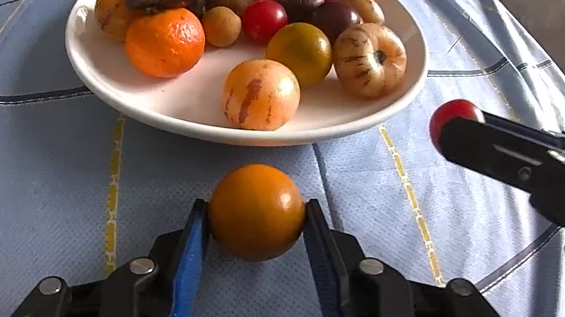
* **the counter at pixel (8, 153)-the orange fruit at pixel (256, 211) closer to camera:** orange fruit
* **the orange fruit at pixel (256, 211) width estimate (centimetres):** 3.7
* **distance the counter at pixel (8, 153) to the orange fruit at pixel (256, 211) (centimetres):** 15.9
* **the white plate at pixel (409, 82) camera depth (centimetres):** 16.8
